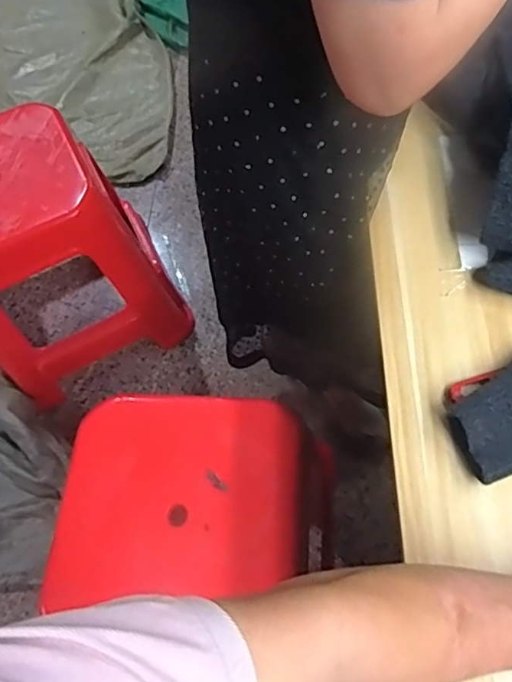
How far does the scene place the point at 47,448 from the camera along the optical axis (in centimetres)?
122.5

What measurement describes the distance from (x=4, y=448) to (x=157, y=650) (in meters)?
1.12

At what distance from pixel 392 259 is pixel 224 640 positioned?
16.57 inches

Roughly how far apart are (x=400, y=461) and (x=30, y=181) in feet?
2.56

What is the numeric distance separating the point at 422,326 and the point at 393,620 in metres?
0.31

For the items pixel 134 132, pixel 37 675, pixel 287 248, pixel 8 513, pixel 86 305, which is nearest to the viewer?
pixel 37 675

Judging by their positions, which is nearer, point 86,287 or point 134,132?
point 86,287

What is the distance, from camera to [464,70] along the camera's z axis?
62.9 centimetres

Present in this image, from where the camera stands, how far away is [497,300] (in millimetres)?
582

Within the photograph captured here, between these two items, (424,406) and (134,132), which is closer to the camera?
(424,406)

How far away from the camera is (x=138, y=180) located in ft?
5.03

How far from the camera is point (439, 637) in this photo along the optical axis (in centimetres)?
34.6

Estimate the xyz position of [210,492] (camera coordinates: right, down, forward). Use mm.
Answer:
(-57, 187, 750)

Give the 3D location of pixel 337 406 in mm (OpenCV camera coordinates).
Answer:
(159, 119, 1094)

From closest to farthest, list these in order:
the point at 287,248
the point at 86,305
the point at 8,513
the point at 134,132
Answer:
the point at 287,248 → the point at 8,513 → the point at 86,305 → the point at 134,132

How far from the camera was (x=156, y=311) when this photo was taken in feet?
4.19

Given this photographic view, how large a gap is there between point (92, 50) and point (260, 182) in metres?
1.51

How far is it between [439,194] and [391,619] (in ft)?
1.52

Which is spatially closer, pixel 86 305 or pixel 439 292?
pixel 439 292

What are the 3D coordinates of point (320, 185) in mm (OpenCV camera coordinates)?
(65, -158, 547)

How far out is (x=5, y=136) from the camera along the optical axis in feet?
3.29

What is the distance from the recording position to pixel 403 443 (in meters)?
0.53

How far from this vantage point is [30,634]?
257 mm
